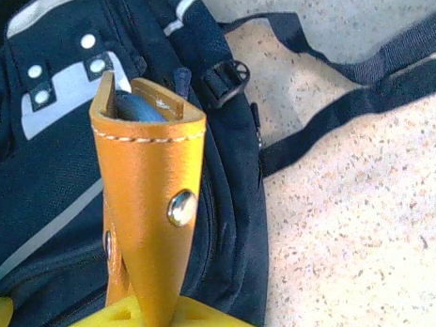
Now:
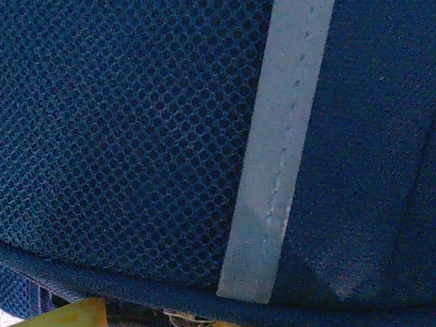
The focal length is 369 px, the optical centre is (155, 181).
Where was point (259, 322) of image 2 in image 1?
on the gripper
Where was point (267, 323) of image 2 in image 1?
on the gripper
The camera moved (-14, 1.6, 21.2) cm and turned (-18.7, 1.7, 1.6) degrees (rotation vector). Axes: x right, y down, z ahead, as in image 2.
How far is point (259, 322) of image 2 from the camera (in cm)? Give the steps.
Match in image 1: it moves with the camera, so can't triangulate
Depth ≈ 6.6 cm
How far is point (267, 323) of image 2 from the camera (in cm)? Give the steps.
Match in image 1: it moves with the camera, so can't triangulate
Depth ≈ 6.6 cm
